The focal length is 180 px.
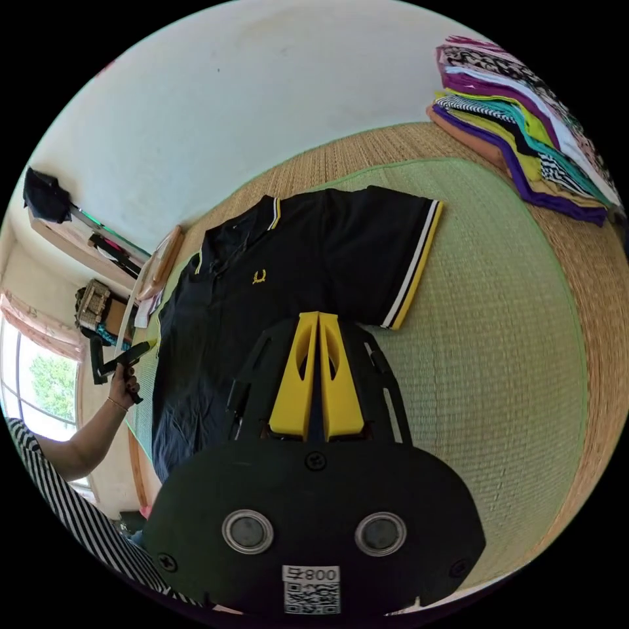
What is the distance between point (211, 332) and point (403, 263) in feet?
1.11

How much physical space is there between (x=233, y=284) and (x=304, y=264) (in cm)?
15.9

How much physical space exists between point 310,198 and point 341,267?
0.19m

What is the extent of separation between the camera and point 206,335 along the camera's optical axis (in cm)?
32.5

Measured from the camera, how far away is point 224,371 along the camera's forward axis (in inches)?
10.59

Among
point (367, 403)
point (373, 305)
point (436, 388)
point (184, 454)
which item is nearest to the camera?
point (367, 403)

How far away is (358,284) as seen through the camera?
0.21 metres

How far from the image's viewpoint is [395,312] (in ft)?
0.56

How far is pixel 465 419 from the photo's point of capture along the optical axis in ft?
0.39

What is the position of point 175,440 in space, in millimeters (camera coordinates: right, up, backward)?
(-318, -271, -285)

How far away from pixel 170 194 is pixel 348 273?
2.869 ft

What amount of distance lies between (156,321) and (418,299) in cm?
82.6

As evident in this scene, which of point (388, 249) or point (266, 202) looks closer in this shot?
point (388, 249)

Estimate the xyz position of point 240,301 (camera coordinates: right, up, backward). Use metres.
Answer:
(-0.131, 0.032, -0.302)

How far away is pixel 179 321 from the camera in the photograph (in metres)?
0.41

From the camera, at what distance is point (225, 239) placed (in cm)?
40.9

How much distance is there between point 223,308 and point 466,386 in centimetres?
37.8

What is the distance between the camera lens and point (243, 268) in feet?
1.08

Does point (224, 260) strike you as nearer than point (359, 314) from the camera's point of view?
No

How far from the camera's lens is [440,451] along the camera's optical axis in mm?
118

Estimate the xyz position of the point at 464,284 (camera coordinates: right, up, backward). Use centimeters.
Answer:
(15.8, 3.8, -15.6)

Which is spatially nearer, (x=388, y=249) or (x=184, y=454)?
(x=388, y=249)

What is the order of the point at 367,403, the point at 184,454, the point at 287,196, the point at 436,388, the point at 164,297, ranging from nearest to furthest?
the point at 367,403
the point at 436,388
the point at 184,454
the point at 287,196
the point at 164,297
